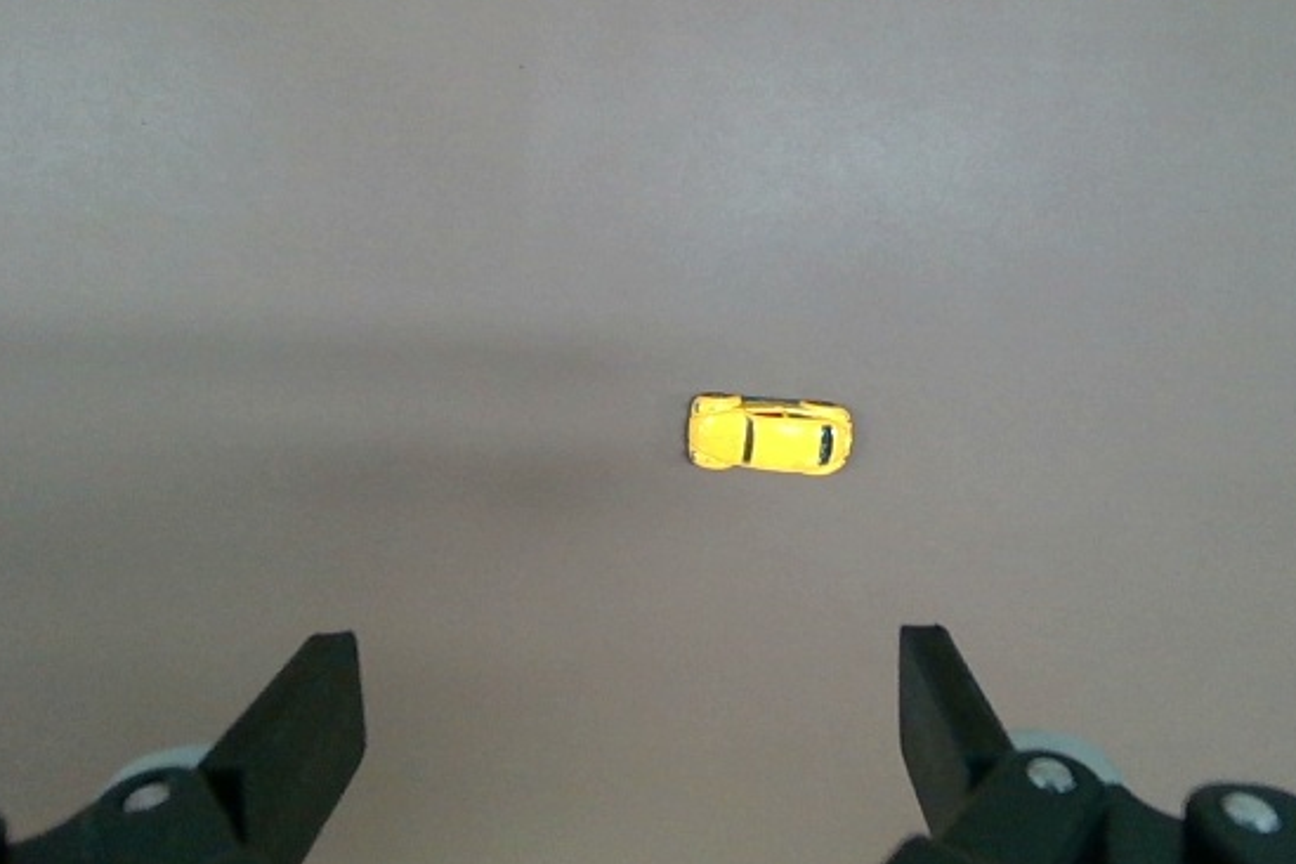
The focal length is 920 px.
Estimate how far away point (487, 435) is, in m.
0.610
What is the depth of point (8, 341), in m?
0.599
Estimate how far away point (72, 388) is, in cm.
60.2
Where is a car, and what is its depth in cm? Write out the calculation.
Pixel: (770, 435)
Edges: (685, 430), (853, 440)
Size in pixels = sqrt((853 - 685)**2 + (440 - 430)**2) = 168 px
True size ~ 10.8 cm
Depth = focal length * true size / size in pixels = 920 * 10.8 / 168 = 59.1 cm
